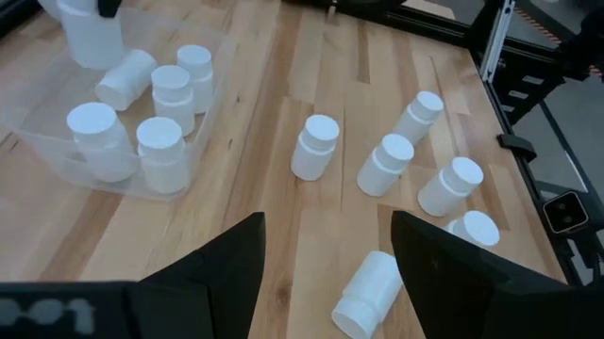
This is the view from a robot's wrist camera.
Question: Estimate the distance between the fingertips and the basket @ (57, 161).
Answer: 10.6 inches

Question: Sideways adjustment for the bin @ (138, 186)?
Answer: left 6.6 inches

Question: What distance separates the bin @ (138, 186) from the camera?
Answer: 11.3 inches

